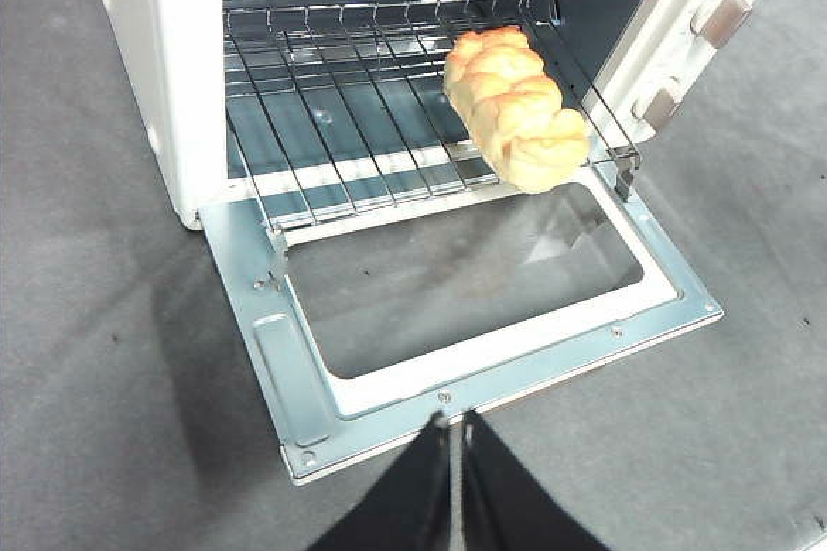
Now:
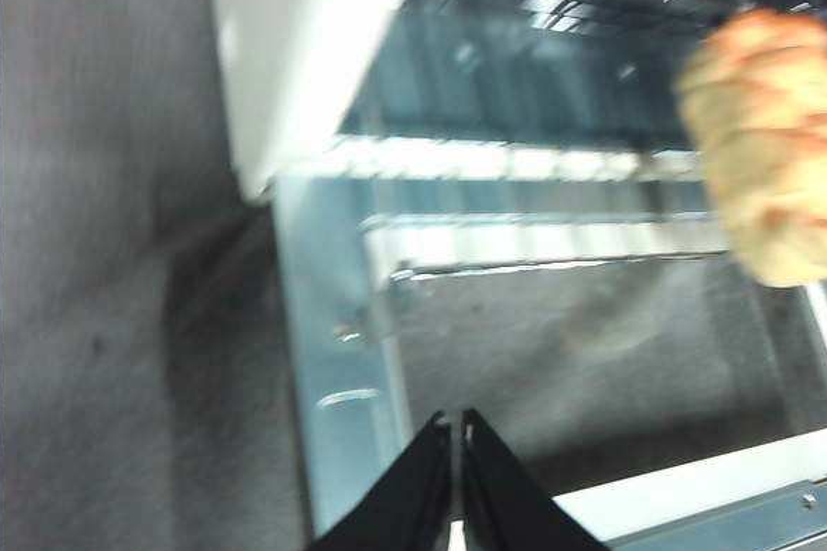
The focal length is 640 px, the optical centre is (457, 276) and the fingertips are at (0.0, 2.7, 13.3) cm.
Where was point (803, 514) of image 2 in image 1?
[612, 340]
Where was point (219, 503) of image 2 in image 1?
[210, 415]
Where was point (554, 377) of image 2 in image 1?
[431, 303]
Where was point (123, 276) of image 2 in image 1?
[124, 298]
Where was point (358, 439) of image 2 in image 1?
[283, 344]
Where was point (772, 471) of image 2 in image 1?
[585, 317]
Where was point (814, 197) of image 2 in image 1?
[527, 128]
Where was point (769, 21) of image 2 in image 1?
[477, 36]
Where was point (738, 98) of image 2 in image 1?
[469, 85]
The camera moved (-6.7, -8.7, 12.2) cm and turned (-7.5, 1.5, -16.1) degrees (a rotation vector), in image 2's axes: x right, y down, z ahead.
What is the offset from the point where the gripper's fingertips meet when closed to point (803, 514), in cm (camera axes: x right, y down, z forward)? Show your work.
In image 1: (612, 340)
Lens distortion: small
Without the rotation = (612, 340) rotated by (7.5, -1.5, 16.1) degrees = (581, 295)
Shift in x = 581 - 803 = -222 px
Pixels from centre = 581 - 457 = 124 px
Depth = (focal length * move right - pixels from centre * move ahead) / shift = (640 * (-6.7) - 124 * 12.2) / (-222) = (-4288 - 1512.8) / (-222) = -5800.8 / (-222) = 26.1 cm
Right of the camera = (x - centre x) * depth / focal length = (803 - 457) * 26.1 / 640 = 14.1 cm
Down from the camera = (y - centre y) * depth / focal length = (514 - 276) * 26.1 / 640 = 9.7 cm
From the fingertips = (right, down, depth) - fingertips = (14.1, 9.7, 26.1) - (0.0, 2.7, 13.3) = (14.1, 7.0, 12.8) cm
Between the fingers? no
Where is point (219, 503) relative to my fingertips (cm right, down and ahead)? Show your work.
In image 1: (210, 415)
Lens distortion: small
Without the rotation = (210, 415) rotated by (7.5, -1.5, 16.1) degrees = (177, 256)
Shift in y = 256 - 503 = -247 px
Pixels from centre = 256 - 276 = -20 px
Depth = (focal length * move down - pixels from centre * move ahead) / shift = (640 * (-8.7) - (-20) * 12.2) / (-247) = (-5568 - (-244)) / (-247) = -5324 / (-247) = 21.6 cm
Right of the camera = (x - centre x) * depth / focal length = (219 - 457) * 21.6 / 640 = -8.0 cm
Down from the camera = (y - centre y) * depth / focal length = (503 - 276) * 21.6 / 640 = 7.7 cm
From the fingertips = (right, down, depth) - fingertips = (-8.0, 7.7, 21.6) - (0.0, 2.7, 13.3) = (-8.0, 5.0, 8.3) cm
Between the fingers? no
